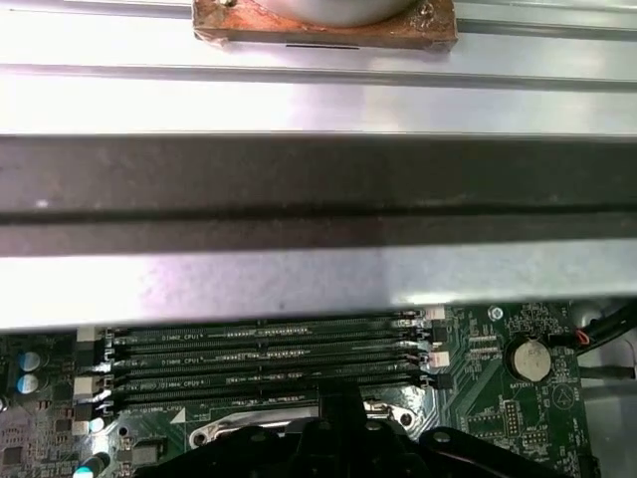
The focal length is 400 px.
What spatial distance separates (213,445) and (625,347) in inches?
9.51

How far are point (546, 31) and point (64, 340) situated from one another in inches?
12.97

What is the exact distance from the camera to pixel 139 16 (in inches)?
8.67

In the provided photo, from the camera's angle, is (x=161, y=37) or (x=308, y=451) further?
(x=161, y=37)

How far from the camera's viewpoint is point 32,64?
20.7cm

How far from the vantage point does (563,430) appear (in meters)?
0.196

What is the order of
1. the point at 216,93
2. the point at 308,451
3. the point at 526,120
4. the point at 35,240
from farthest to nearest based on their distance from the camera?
the point at 526,120 > the point at 216,93 > the point at 308,451 > the point at 35,240

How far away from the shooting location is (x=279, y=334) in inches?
7.18

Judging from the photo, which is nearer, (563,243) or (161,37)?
(563,243)

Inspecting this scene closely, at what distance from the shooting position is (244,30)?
0.723 feet

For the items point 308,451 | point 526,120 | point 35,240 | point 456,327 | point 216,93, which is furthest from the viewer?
point 526,120

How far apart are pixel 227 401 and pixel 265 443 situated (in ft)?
0.264

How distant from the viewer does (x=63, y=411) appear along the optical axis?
16.5 centimetres

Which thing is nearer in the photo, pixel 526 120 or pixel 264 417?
pixel 264 417

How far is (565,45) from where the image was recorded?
25.6 centimetres

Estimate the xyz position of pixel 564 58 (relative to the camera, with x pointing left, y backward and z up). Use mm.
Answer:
(-162, -255, 121)

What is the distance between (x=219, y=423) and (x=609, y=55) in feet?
1.067

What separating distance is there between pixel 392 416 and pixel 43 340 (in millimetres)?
159

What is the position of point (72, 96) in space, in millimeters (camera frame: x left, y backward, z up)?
(130, -208, 78)

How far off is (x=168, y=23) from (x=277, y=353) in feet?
0.628

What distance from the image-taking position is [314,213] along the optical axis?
1.61 inches

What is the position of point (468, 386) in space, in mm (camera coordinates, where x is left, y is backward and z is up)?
(-74, -193, -70)

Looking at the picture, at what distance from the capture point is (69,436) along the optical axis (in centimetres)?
16.5
